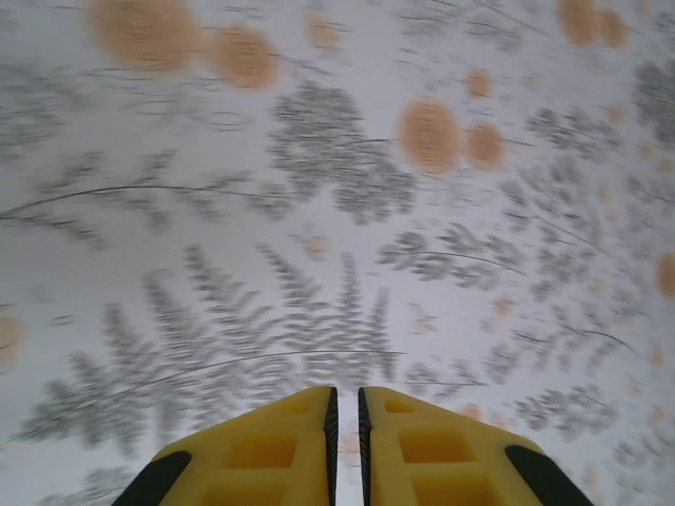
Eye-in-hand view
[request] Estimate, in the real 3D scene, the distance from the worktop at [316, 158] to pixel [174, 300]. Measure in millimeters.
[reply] Best guess: 92 mm.
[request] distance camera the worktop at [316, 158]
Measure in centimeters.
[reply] Its depth is about 19.9 cm.
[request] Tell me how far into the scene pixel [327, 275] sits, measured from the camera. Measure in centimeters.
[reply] The depth is 19.9 cm.
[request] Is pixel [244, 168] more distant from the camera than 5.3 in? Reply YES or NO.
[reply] YES
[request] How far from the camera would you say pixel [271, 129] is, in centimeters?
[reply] Approximately 18.9 cm.
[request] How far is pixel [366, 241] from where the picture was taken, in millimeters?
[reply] Looks like 210 mm.
